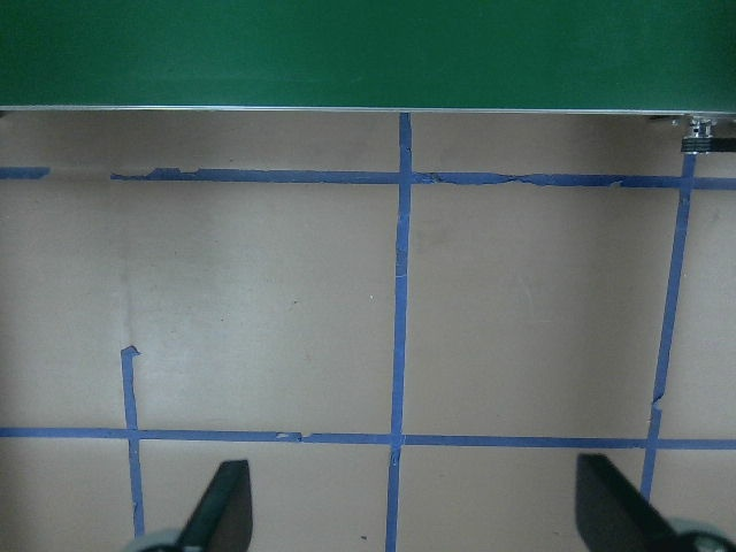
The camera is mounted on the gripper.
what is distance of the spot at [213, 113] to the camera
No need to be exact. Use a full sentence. The camera is separated from the spot at [213, 113] by 44 cm.
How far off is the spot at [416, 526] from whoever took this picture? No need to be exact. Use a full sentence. The spot at [416, 526] is at a depth of 52 cm.
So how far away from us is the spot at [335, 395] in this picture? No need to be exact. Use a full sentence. From the look of it, the spot at [335, 395] is 49 cm from the camera.
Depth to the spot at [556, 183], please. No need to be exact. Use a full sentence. The camera sees the spot at [556, 183] at a depth of 45 cm.
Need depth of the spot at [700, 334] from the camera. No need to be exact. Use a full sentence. Looking through the camera, the spot at [700, 334] is about 48 cm away.
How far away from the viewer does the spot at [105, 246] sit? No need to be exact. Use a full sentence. The depth of the spot at [105, 246] is 47 cm.
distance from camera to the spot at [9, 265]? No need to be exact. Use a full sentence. The depth of the spot at [9, 265] is 47 cm.
